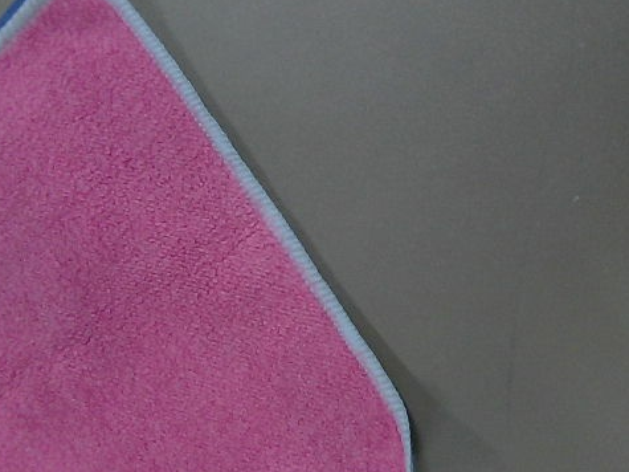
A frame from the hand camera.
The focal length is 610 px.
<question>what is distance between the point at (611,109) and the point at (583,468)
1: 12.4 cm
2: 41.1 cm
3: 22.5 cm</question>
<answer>1</answer>
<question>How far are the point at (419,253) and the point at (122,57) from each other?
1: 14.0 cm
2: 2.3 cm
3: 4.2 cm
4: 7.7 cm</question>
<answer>1</answer>
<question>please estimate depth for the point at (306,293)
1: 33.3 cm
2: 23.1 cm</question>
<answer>2</answer>
